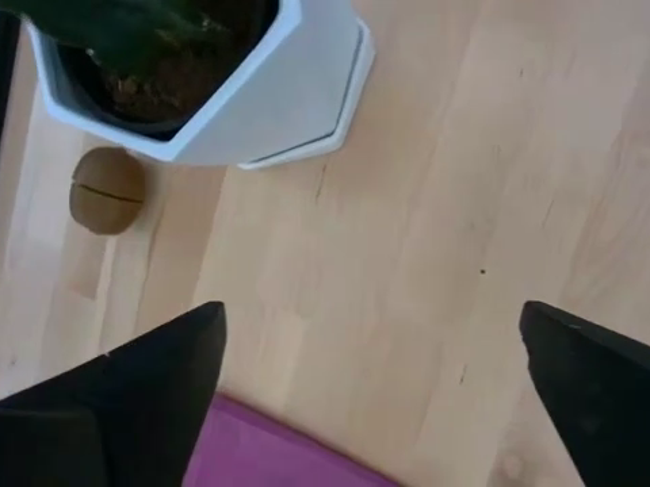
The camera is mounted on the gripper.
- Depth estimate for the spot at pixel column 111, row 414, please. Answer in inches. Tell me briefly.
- 2.5 inches.
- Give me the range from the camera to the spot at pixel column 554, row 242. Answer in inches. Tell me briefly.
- It's about 10.2 inches away.
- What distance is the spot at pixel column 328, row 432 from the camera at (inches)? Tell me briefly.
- 11.9 inches from the camera.
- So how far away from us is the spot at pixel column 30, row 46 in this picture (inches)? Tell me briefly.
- 14.5 inches.
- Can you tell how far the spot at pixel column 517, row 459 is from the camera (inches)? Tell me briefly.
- The depth is 10.5 inches.
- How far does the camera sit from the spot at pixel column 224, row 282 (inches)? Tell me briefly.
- 12.7 inches.
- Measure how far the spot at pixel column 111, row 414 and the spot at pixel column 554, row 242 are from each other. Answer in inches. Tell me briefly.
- Just about 10.2 inches.
